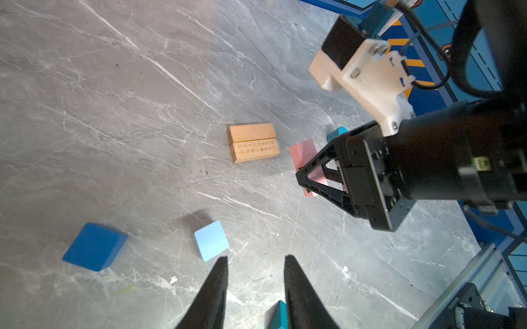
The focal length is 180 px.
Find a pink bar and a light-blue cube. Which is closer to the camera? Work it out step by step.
Pink bar: at (302, 151), depth ≈ 22.0 cm
Light-blue cube: at (211, 239), depth ≈ 19.7 cm
Compare the depths: 19.7 < 22.0
Answer: light-blue cube
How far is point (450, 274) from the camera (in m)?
0.394
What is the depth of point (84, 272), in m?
0.173
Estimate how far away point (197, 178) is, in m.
0.241
